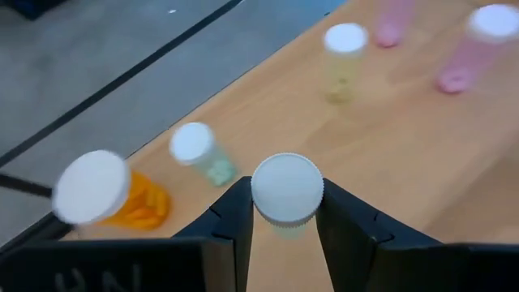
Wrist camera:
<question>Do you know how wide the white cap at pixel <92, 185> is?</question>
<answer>About 4.7 centimetres.</answer>
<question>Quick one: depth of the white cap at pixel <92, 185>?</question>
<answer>About 15.5 centimetres.</answer>
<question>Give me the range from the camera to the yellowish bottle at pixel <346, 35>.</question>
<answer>About 17.4 centimetres.</answer>
